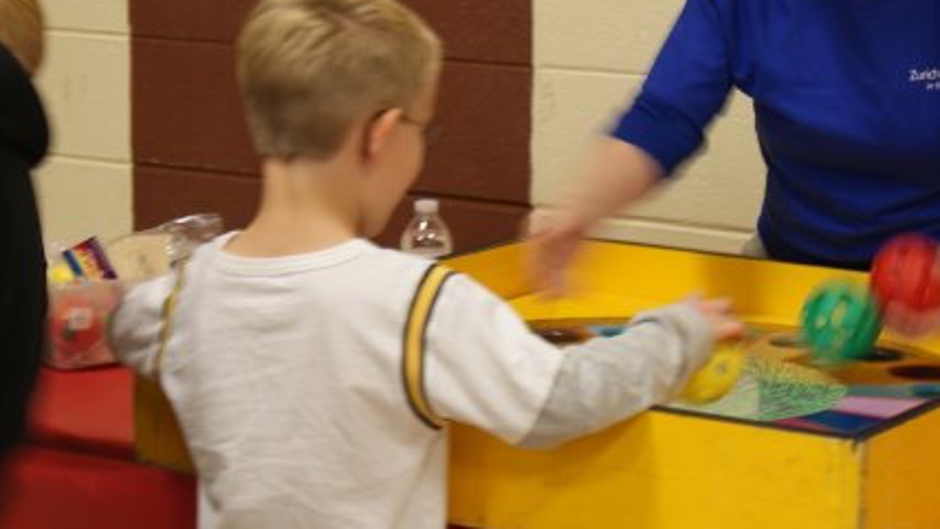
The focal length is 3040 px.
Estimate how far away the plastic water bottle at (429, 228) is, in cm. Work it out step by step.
Endpoints: (426, 197), (426, 258)
True size ≈ 8.8 cm
Size in pixels = 258 − 197 = 61 px
Distance = focal length × true size / size in pixels = 3040 × 8.8 / 61 = 438.6 cm
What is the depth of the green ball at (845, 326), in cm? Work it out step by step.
Endpoints: (840, 279), (840, 362)
True size ≈ 9.5 cm
Size in pixels = 362 − 279 = 83 px
Distance = focal length × true size / size in pixels = 3040 × 9.5 / 83 = 348.0 cm
